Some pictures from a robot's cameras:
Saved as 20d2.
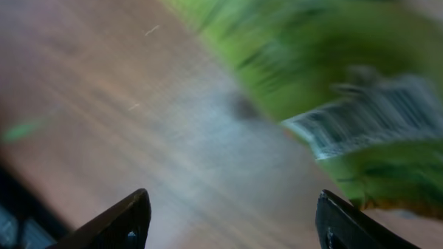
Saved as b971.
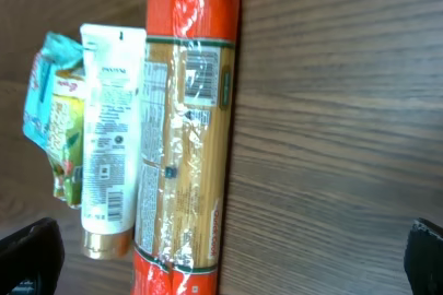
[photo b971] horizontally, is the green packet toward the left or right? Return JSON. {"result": "left"}
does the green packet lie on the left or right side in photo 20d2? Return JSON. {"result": "right"}
